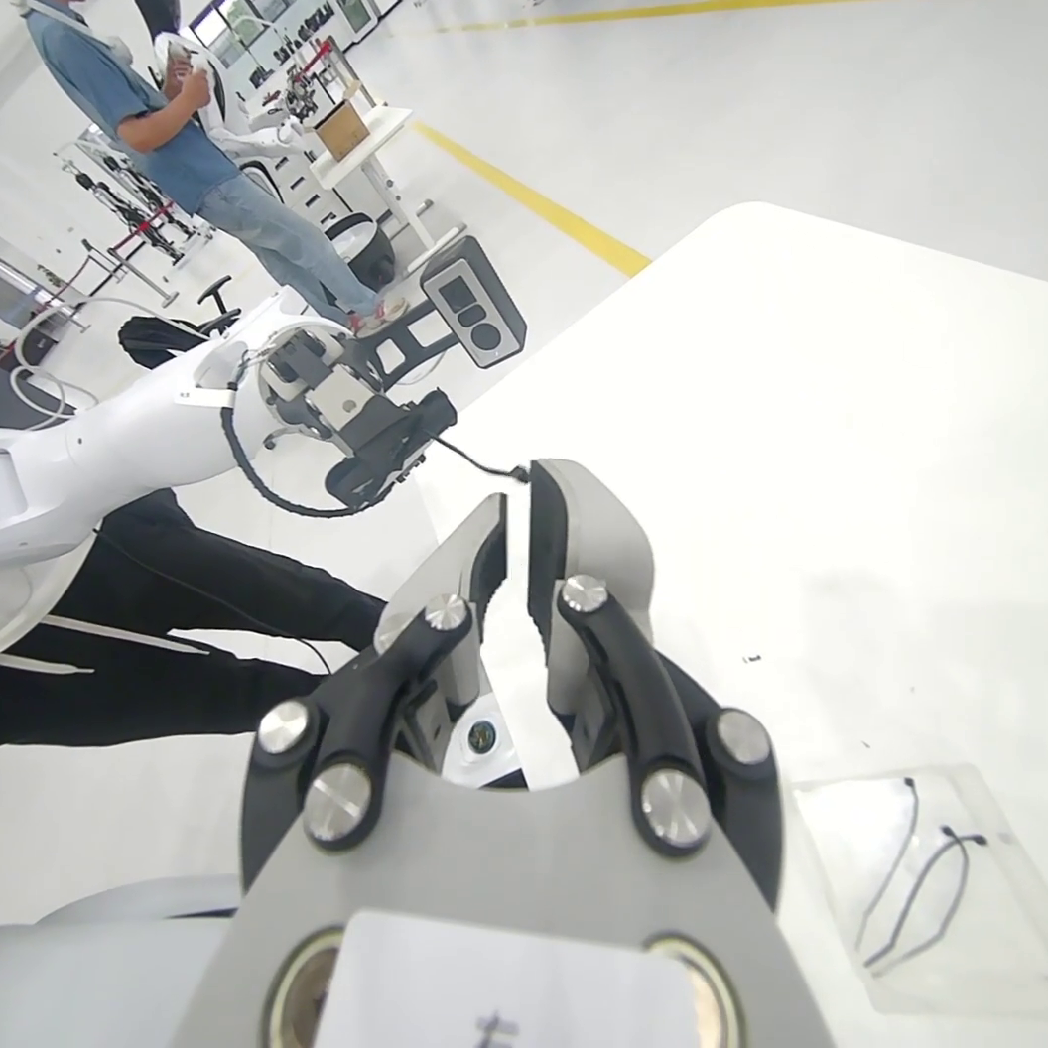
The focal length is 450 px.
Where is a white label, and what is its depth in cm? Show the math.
Position in the image: (413, 981)
Opposite edges: (332, 979), (689, 979)
Span in pixels = 689 - 332 = 357 px
Real span ≈ 3.5 cm
Distance from the camera = focal length × real span / span in pixels = 450 × 3.5 / 357 = 4.4 cm
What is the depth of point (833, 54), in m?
1.745
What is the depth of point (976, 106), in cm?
130.4
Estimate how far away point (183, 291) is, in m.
4.356
